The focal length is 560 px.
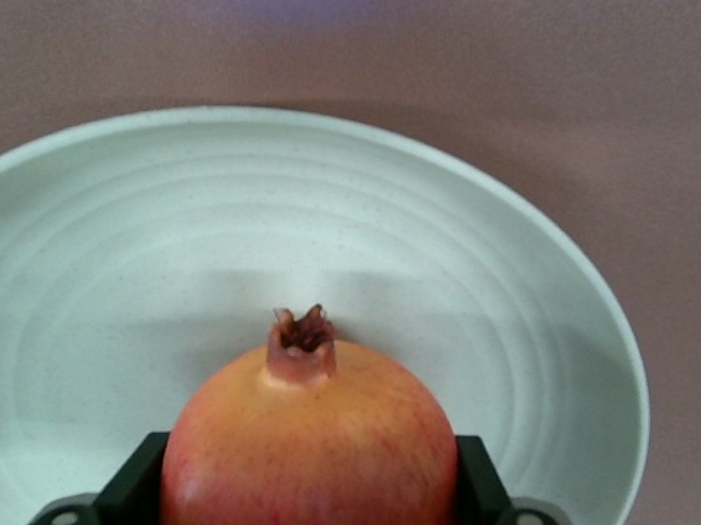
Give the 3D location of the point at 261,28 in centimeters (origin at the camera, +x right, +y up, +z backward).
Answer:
(-2.1, 5.5, -12.9)

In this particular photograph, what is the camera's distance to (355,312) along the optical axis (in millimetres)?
162

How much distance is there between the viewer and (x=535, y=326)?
0.159m

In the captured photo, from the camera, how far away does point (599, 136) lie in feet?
0.467

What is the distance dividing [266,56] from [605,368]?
0.123 m

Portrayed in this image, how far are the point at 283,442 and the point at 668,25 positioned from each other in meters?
0.132

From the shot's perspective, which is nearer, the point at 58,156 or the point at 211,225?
the point at 58,156

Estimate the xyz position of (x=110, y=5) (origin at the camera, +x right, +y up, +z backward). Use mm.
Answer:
(-55, 59, -127)

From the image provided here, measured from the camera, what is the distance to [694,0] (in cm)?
12.8

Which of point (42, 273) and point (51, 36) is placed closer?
point (51, 36)

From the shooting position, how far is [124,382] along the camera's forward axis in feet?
0.560

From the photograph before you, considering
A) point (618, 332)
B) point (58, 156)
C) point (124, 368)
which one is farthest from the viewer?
point (124, 368)

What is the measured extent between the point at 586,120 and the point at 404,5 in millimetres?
55

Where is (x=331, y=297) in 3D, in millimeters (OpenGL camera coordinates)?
(-6, -10, -160)

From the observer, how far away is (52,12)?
0.127 meters

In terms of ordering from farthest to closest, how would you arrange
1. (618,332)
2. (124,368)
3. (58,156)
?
(124,368) → (618,332) → (58,156)

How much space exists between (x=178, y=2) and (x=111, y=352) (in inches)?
3.94

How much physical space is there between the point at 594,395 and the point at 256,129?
12.1cm

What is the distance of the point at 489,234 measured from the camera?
0.142 m

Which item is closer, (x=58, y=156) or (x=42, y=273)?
(x=58, y=156)

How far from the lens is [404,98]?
0.138m

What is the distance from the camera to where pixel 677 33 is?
0.132 meters

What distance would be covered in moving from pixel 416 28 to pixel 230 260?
7.7 centimetres
